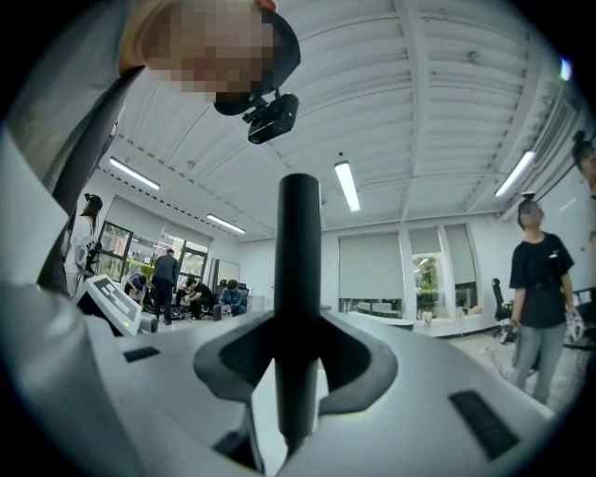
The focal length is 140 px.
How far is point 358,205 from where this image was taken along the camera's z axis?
2.243 m

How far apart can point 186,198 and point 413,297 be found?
5700 millimetres

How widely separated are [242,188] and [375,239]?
3231mm

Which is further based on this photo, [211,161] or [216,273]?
[216,273]

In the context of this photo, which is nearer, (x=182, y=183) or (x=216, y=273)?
(x=182, y=183)

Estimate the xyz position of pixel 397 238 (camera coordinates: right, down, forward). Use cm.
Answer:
(235.2, -3.5, 298.4)

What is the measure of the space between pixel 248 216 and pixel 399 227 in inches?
151.27

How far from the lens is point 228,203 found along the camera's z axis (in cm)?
304.6

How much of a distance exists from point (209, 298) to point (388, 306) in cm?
417.4

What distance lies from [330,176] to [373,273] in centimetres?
237.3

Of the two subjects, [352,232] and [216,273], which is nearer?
[352,232]

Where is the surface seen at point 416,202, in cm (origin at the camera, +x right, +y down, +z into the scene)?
(245.9, -77.4, 239.2)

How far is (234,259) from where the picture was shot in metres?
4.879

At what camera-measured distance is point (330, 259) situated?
3611 millimetres

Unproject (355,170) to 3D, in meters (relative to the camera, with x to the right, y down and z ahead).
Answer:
(0.863, -1.061, 1.962)

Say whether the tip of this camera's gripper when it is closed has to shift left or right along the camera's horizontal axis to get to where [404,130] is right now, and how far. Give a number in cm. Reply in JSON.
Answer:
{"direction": "right", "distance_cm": 126.9}

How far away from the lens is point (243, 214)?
3451 mm

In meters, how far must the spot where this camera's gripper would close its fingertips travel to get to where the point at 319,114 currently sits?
1.817

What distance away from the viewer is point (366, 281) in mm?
3043

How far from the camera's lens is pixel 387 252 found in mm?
3004

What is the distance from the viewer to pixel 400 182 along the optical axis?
6.574 ft

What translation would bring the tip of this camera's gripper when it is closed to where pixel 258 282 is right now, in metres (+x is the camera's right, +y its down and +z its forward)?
(-1.309, 1.335, 4.186)

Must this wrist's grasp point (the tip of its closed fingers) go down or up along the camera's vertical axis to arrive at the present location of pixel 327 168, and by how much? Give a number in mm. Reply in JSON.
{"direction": "up", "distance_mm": 1143}

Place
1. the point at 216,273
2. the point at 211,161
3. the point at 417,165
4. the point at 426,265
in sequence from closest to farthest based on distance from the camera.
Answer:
the point at 417,165, the point at 211,161, the point at 426,265, the point at 216,273

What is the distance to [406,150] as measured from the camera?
1437 mm

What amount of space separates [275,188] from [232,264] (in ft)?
11.185

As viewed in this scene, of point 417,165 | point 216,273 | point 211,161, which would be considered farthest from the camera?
point 216,273
